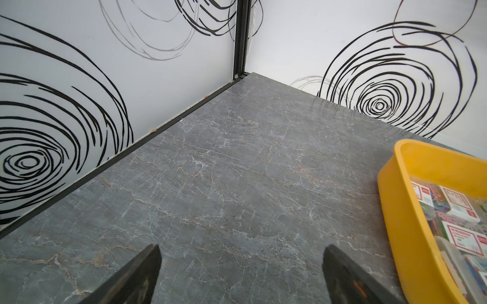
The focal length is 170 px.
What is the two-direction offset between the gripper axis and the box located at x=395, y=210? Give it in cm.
right: 20.6, down: 7.9
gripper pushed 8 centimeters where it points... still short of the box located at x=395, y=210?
yep
